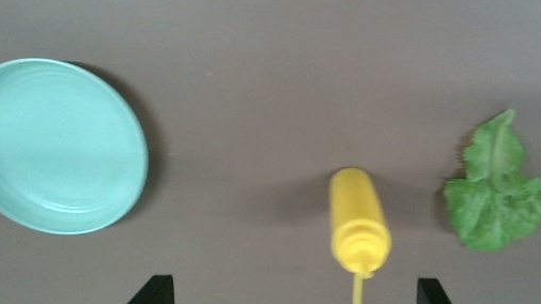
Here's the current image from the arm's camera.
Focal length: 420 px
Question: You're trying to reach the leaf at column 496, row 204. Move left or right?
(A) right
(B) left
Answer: A

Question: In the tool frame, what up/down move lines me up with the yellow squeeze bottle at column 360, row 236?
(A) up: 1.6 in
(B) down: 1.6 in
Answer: B

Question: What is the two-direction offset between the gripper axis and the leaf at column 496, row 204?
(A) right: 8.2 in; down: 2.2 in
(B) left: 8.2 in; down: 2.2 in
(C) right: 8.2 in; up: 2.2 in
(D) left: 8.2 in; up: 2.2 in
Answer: A

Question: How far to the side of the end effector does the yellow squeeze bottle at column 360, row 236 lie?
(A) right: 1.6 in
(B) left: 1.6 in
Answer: A

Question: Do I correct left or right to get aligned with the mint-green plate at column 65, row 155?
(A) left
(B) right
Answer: A

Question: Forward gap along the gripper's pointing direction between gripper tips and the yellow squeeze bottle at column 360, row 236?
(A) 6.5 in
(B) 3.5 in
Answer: A

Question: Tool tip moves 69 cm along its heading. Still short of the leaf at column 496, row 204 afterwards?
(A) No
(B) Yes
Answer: A

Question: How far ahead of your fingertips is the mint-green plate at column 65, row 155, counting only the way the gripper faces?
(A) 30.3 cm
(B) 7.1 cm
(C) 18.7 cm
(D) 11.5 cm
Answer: A

